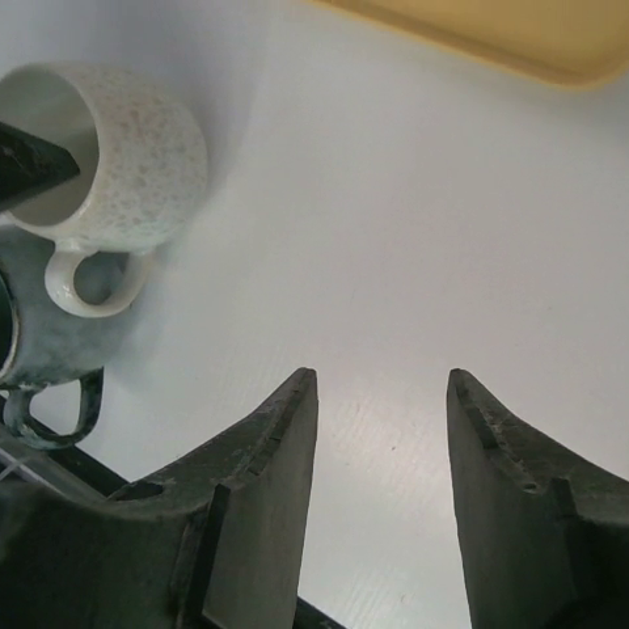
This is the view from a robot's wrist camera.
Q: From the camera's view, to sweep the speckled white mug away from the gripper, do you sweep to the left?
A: Yes.
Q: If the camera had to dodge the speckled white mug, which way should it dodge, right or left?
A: Right.
